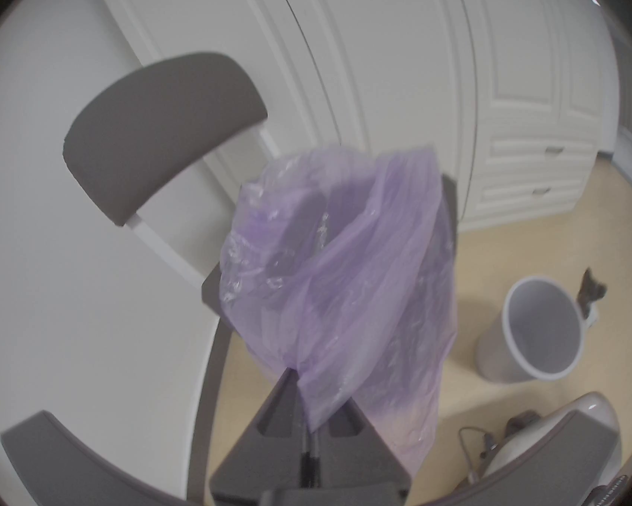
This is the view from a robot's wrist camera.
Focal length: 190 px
point (485, 285) depth (from camera) (inches)	21
distance camera to point (439, 134) (inches)	17
range offset point (266, 388) behind point (387, 125) (inches)	5
point (407, 108) ↔ point (200, 242) distance (inches)	32
point (200, 242) range from camera (inches)	28
distance between point (186, 381) and point (439, 134) (inches)	42
line length point (387, 125) to point (485, 285) (inches)	24
which farther point (186, 381) vs point (407, 108)	point (186, 381)
